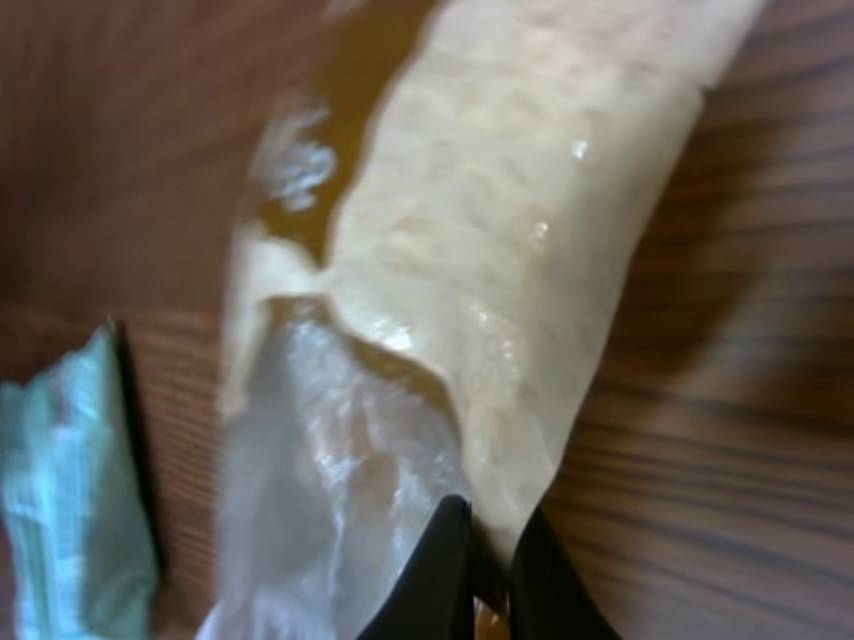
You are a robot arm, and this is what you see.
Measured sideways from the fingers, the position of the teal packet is 15.1 cm left.
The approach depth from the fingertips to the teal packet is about 7.8 cm.
